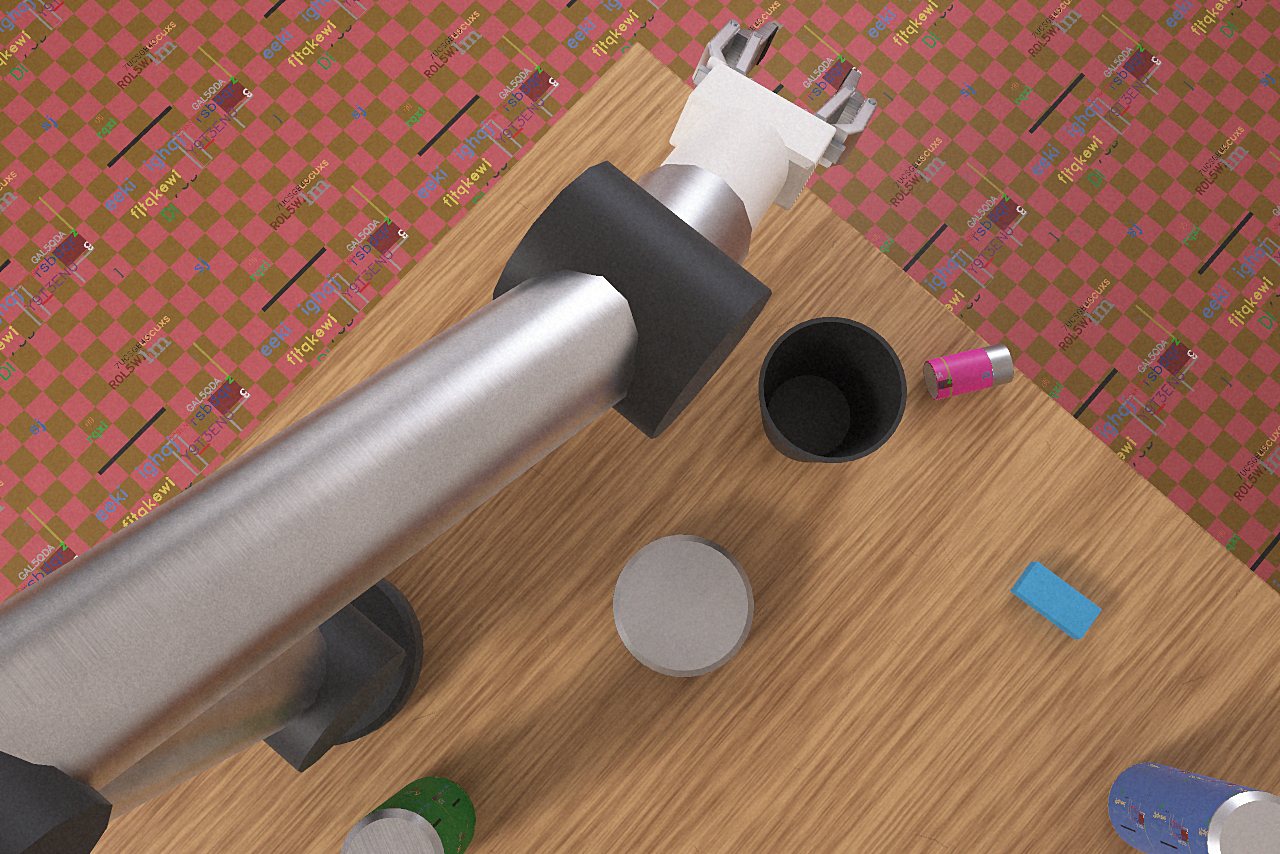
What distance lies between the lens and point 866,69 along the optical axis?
4.777 ft

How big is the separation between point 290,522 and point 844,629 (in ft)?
1.471

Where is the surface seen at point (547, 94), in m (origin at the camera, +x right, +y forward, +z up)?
(-0.112, 1.445, 0.404)

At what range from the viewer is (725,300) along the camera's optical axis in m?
0.475

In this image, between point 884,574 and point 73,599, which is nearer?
point 73,599

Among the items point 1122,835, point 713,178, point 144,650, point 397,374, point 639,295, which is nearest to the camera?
point 144,650

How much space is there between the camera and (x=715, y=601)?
0.712m

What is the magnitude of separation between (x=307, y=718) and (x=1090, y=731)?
0.470m

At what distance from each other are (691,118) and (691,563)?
262mm

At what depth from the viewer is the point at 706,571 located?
715 millimetres

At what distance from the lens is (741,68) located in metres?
0.648

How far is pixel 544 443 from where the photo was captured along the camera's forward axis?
0.450 m

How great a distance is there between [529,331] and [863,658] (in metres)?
0.390

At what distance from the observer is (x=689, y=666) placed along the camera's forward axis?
706 millimetres

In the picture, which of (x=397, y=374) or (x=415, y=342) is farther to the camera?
(x=415, y=342)

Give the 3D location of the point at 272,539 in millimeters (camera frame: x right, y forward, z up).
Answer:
(-115, 373, -35)

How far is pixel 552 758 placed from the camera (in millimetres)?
730
